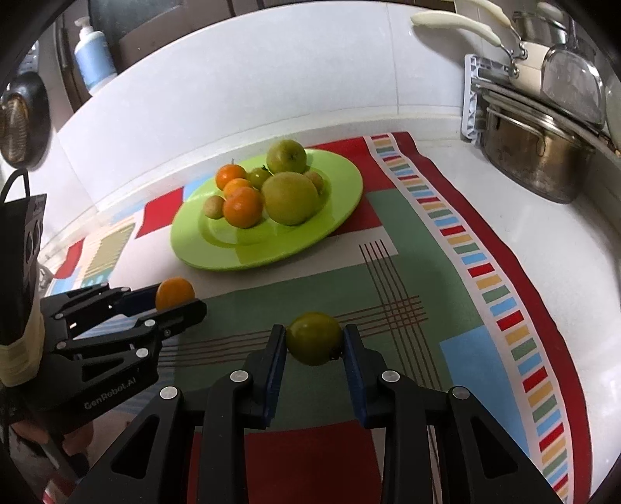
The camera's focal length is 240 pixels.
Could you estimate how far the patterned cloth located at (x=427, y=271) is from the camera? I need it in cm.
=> approximately 16.8 centimeters
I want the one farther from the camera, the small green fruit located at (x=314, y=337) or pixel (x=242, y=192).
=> pixel (x=242, y=192)
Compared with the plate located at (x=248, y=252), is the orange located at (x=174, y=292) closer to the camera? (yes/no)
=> yes
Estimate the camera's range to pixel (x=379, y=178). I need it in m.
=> approximately 0.262 meters
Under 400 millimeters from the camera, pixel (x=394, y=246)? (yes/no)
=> yes
